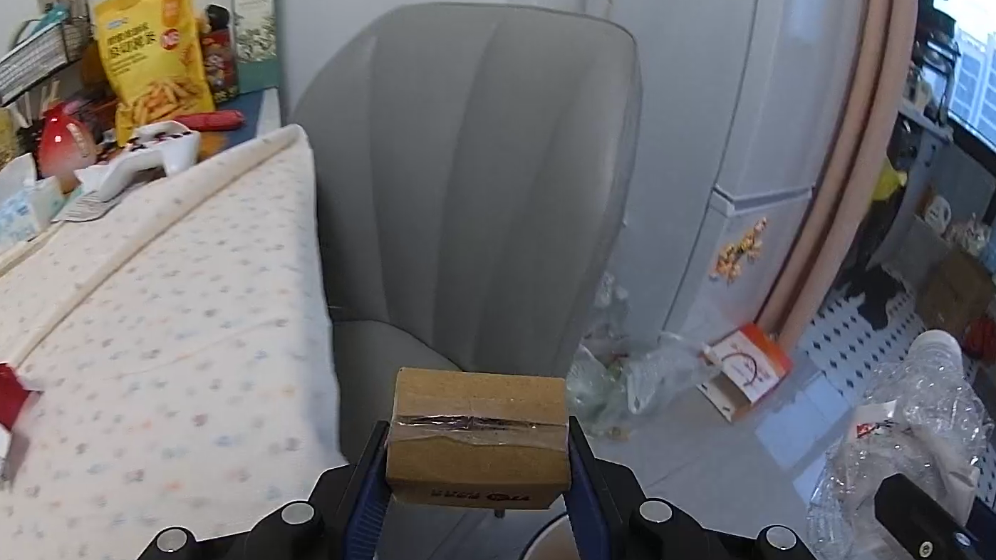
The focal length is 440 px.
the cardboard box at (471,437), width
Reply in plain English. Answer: The cardboard box at (471,437) has a width of 1.7 inches.
